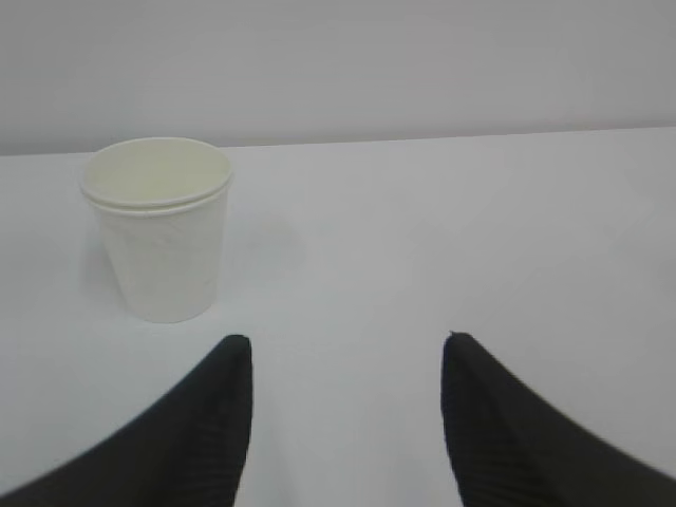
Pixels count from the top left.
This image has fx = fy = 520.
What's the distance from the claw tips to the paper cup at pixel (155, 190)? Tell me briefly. 21.1 cm.
